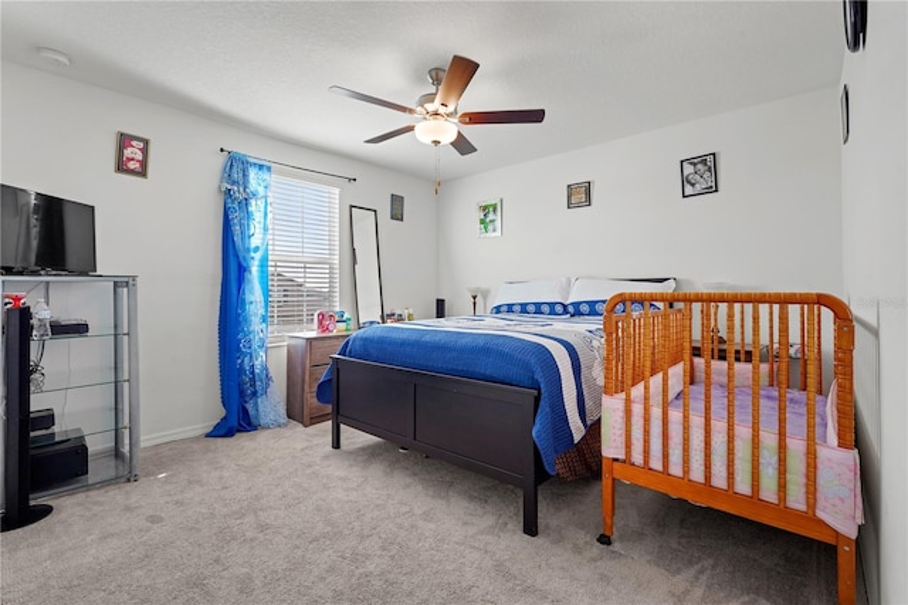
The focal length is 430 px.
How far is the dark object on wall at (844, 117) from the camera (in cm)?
243.0
